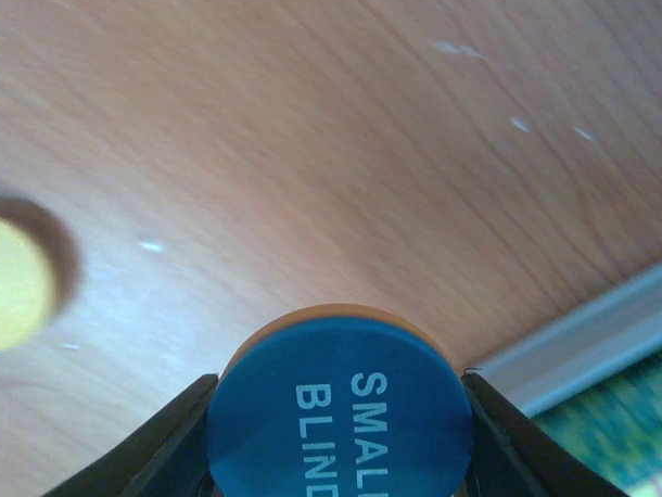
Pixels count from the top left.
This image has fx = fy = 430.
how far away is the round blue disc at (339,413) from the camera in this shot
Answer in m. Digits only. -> 0.074
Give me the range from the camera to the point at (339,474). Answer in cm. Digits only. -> 7.7
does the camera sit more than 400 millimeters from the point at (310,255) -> no
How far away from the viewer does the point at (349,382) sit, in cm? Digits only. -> 7.4
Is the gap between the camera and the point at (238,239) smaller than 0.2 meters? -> yes
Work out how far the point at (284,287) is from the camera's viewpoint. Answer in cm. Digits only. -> 15.7
